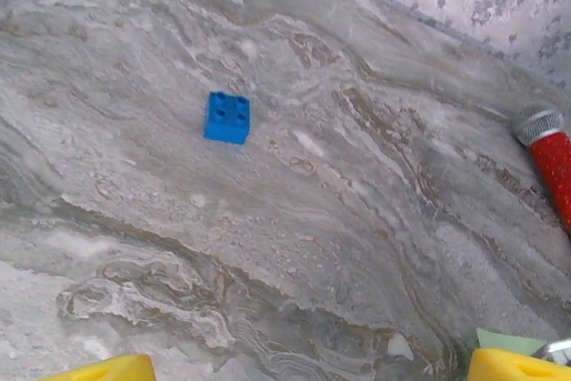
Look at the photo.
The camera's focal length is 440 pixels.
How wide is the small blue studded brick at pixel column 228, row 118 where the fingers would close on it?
3.4 cm
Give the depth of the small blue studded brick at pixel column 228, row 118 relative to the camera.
33.0 cm
